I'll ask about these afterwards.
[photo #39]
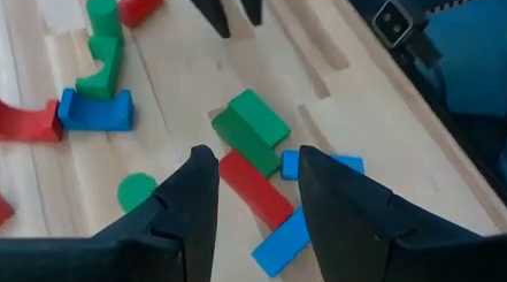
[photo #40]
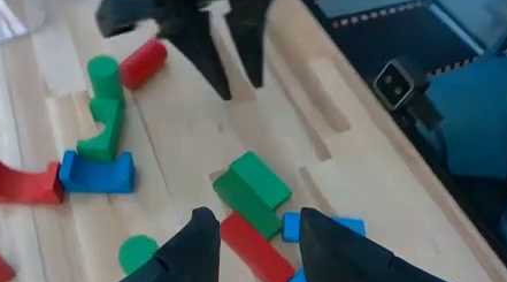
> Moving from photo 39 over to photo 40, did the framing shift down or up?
Up.
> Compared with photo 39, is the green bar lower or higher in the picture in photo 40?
Lower.
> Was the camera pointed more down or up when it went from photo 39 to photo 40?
Up.
